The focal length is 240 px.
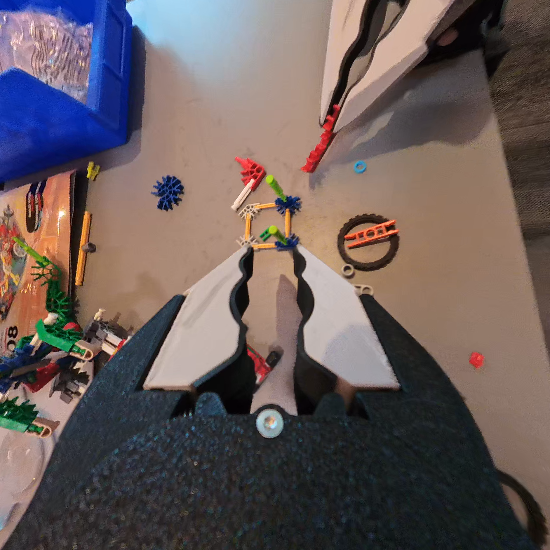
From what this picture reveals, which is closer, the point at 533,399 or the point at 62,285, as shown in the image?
the point at 533,399

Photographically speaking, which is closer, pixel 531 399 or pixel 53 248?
pixel 531 399

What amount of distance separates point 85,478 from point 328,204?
0.20 meters

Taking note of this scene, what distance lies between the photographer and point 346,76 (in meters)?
0.16

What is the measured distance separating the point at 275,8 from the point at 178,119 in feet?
0.51

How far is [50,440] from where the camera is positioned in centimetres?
24.1

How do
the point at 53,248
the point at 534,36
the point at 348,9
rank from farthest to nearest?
the point at 534,36, the point at 53,248, the point at 348,9

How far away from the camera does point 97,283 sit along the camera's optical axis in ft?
0.86

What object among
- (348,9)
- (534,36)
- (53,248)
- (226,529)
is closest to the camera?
(226,529)

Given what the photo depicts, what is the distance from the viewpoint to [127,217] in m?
0.26

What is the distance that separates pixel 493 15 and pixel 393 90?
0.383 ft

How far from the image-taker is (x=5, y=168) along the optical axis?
0.31 meters

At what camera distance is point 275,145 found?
0.734ft

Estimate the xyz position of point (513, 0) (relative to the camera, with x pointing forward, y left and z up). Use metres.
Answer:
(0.854, -0.882, 1.015)

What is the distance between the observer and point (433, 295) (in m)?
0.17

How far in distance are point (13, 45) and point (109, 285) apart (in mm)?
302

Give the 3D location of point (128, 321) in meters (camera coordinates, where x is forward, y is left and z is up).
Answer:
(0.243, 0.150, -0.047)

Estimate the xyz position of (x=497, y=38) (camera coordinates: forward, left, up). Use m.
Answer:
(0.209, -0.202, 0.215)

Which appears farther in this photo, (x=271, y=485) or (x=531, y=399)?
(x=531, y=399)

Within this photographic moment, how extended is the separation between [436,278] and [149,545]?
19.5 cm

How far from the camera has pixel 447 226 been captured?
0.17 meters

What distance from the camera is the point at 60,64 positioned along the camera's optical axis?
264 millimetres

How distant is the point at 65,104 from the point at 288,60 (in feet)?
0.71
